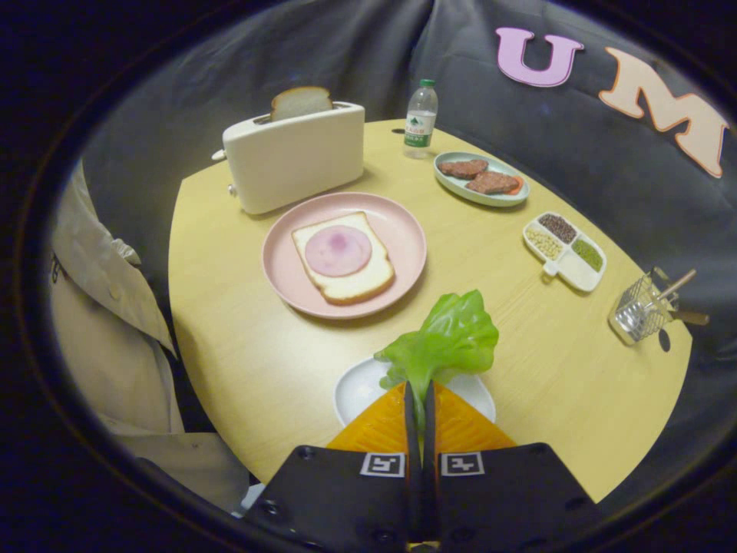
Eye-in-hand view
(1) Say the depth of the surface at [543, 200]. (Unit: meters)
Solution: 0.428 m.
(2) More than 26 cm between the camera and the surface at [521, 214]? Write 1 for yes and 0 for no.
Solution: 1
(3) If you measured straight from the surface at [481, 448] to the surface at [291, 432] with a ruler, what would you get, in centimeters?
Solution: 20.9 cm.
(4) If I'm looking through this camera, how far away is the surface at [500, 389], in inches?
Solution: 8.6 in.
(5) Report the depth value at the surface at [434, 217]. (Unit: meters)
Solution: 0.385 m.
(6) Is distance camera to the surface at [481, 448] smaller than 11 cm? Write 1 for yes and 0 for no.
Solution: 1
